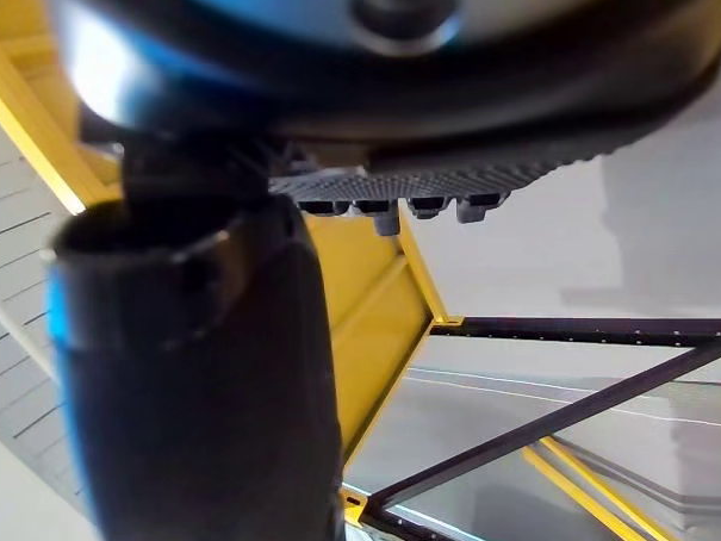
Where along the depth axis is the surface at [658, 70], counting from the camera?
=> 0.049 m
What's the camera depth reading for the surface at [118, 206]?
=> 0.050 m
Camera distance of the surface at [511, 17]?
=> 0.045 m
